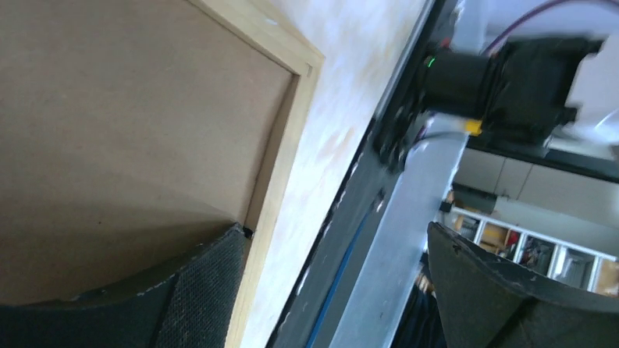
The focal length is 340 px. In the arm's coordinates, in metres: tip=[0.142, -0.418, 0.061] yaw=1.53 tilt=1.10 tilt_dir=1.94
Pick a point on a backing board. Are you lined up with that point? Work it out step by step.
Backing board: at (115, 117)
Going straight down, the gripper lands at: (271, 209)
Gap right in the image ≈ -0.055 m
Gap up in the image ≈ 0.060 m
Image right, in the arm's axes = (cos(yaw), sin(yaw)) = (cos(1.53), sin(1.53)) = (0.041, 0.999)
Image up, in the arm's axes = (-sin(yaw), cos(yaw)) = (-0.999, 0.041)
Move = gap right × image right + gap up × image up = -0.055 × (0.041, 0.999) + 0.060 × (-0.999, 0.041) = (-0.062, -0.052) m
New position = tip + move = (0.142, -0.418) + (-0.062, -0.052) = (0.080, -0.470) m
Distance to move = √((-0.062)² + (-0.052)²) = 0.081 m
Lined up (within 0.02 m)? 0.081 ≥ 0.02, so no
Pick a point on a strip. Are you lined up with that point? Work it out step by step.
Strip: at (269, 187)
Going straight down, the gripper lands at: (271, 209)
Gap right in the image ≈ -0.002 m
Gap up in the image ≈ 0.013 m
Image right, in the arm's axes = (cos(yaw), sin(yaw)) = (cos(1.53), sin(1.53)) = (0.041, 0.999)
Image up, in the arm's axes = (-sin(yaw), cos(yaw)) = (-0.999, 0.041)
Move = gap right × image right + gap up × image up = -0.002 × (0.041, 0.999) + 0.013 × (-0.999, 0.041) = (-0.013, -0.001) m
New position = tip + move = (0.142, -0.418) + (-0.013, -0.001) = (0.129, -0.419) m
Distance to move = √((-0.013)² + (-0.001)²) = 0.013 m
Lined up (within 0.02 m)? 0.013 < 0.02, so yes
